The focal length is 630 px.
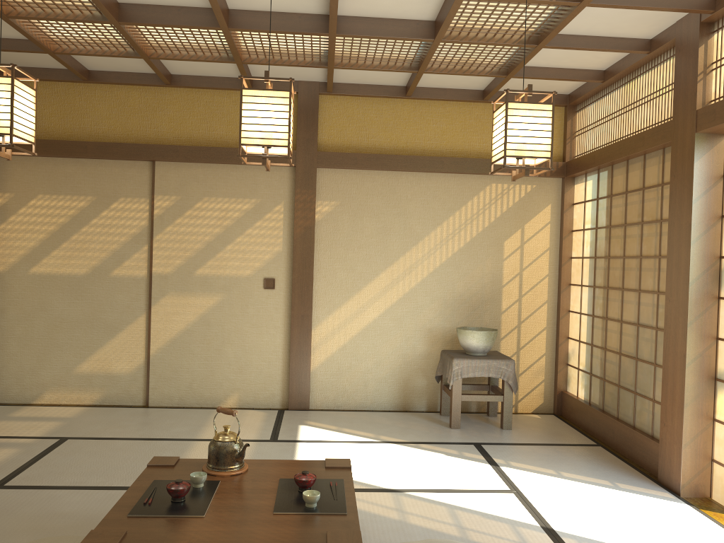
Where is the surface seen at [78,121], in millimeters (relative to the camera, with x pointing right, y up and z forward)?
(-2540, 1342, 5625)

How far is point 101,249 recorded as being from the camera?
5689mm

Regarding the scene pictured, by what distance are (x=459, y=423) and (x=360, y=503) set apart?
6.14 ft

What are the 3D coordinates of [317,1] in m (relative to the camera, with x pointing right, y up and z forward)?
(-0.28, 1.73, 4.03)

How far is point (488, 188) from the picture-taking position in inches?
231

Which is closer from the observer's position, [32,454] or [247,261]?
[32,454]

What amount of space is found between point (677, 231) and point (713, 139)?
587 mm

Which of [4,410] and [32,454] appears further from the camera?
[4,410]

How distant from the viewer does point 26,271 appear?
5648 millimetres

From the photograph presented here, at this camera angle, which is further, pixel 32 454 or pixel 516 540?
pixel 32 454

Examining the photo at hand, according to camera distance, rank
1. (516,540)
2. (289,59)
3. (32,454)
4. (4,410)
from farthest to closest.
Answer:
(4,410) > (289,59) > (32,454) > (516,540)

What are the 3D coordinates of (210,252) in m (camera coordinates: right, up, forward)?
(-1.39, 0.18, 5.73)

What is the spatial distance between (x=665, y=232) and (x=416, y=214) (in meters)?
2.23

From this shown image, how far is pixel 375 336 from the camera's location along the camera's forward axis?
583 cm

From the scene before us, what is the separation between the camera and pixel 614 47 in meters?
4.36

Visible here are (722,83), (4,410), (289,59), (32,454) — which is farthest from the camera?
(4,410)

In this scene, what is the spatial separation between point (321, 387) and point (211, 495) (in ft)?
10.3

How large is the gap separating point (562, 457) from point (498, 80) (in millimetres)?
3074

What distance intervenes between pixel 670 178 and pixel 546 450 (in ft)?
7.03

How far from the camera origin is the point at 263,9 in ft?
13.7

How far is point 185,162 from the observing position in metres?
5.68

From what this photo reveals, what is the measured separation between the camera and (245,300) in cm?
575

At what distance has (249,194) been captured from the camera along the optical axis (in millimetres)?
5741
